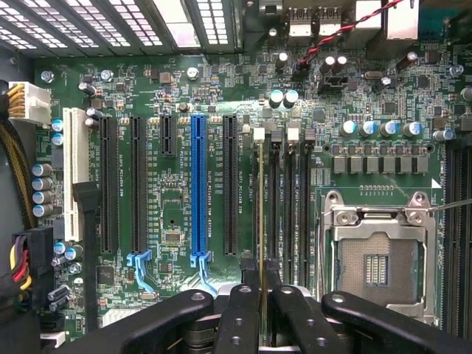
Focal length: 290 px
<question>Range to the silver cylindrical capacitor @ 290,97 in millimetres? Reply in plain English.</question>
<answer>Maybe 185 mm.</answer>
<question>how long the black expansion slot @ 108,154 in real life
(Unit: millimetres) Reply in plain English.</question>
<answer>Best guess, 90 mm.</answer>
